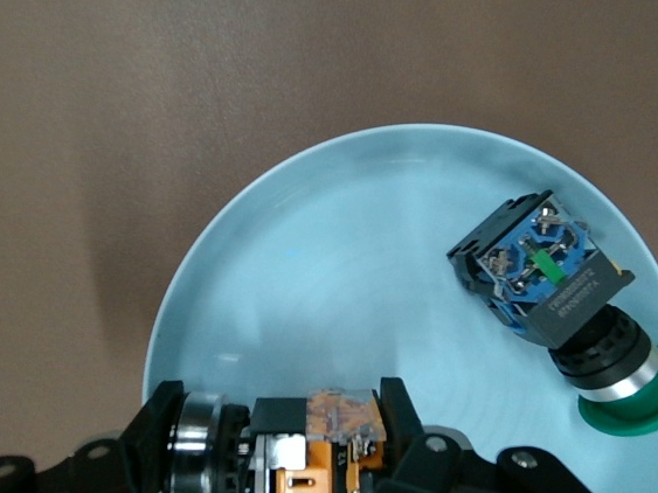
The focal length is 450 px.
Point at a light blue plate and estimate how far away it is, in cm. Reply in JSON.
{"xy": [319, 245], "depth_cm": 16.3}
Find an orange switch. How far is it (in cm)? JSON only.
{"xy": [326, 438], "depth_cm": 12.6}
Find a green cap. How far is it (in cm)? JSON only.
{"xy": [641, 402], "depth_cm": 14.1}
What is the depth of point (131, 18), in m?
0.165
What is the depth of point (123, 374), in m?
0.166
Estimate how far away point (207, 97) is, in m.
0.166
